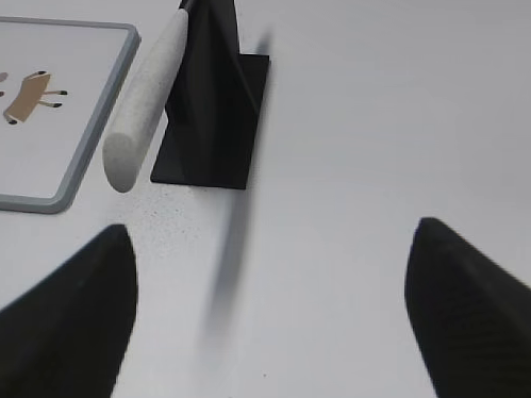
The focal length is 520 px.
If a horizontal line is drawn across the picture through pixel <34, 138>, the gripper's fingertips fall below it.
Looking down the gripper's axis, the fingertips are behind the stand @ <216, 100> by 302 millimeters.
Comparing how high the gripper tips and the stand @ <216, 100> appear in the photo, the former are lower.
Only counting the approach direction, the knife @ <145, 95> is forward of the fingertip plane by 170 millimeters.
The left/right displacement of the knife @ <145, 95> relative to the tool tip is 66 millimeters to the left.
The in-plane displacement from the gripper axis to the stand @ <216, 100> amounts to 42 millimeters to the left and 60 millimeters down.
